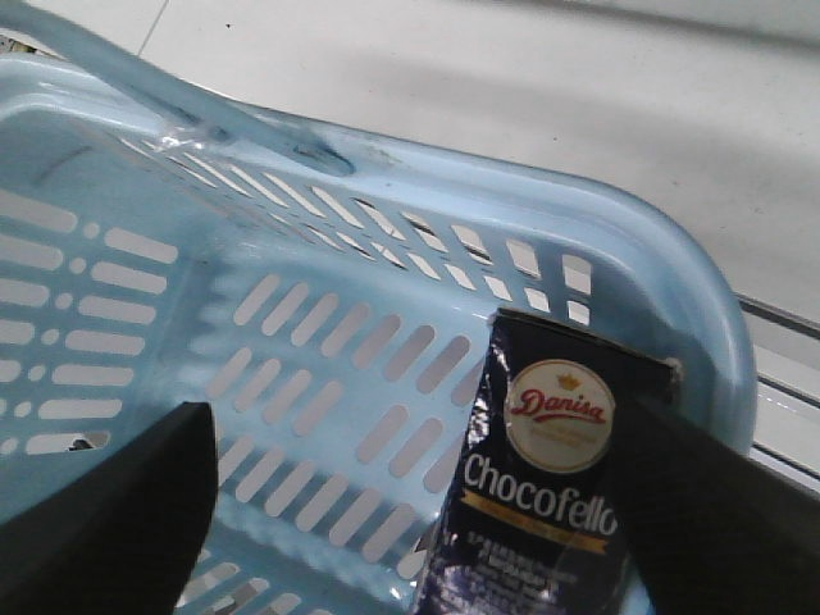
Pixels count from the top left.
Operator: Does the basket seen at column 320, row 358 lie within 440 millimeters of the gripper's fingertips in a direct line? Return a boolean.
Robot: True
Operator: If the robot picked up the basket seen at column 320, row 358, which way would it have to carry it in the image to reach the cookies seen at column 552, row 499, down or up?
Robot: Down
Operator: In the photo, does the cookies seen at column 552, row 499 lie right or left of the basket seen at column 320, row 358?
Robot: Right
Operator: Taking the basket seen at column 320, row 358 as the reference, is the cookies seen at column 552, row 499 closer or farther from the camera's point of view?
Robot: Closer
